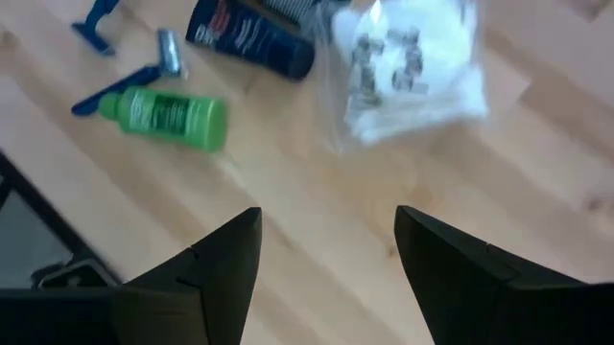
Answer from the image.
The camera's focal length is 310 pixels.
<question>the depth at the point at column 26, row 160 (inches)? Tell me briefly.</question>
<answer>The camera sees the point at column 26, row 160 at a depth of 11.4 inches.</answer>
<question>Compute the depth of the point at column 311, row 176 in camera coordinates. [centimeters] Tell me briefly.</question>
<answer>The depth of the point at column 311, row 176 is 22.3 centimeters.</answer>
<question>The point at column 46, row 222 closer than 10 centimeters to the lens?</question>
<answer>no</answer>
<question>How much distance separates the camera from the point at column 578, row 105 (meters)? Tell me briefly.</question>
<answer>Looking through the camera, the point at column 578, row 105 is about 0.180 meters away.</answer>
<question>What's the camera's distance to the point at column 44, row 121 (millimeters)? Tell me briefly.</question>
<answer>The point at column 44, row 121 is at a depth of 281 millimeters.</answer>
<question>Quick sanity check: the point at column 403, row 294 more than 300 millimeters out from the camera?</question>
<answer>no</answer>
